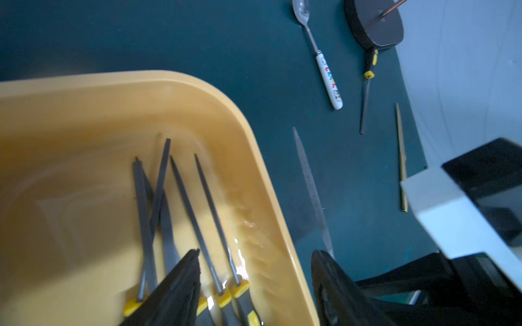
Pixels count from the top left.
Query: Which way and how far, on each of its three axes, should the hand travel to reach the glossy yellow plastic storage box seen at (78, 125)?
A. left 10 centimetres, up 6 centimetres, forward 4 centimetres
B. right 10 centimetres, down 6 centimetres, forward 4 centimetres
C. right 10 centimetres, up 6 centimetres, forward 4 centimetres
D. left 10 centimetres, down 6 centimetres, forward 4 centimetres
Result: A
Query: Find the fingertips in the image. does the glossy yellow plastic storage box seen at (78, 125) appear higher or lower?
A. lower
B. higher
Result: B
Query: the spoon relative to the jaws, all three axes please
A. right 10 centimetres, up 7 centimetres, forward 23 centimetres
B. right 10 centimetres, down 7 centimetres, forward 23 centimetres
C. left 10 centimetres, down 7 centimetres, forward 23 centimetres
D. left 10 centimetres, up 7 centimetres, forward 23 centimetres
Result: A
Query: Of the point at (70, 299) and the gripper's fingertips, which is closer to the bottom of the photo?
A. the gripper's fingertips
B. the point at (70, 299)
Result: B
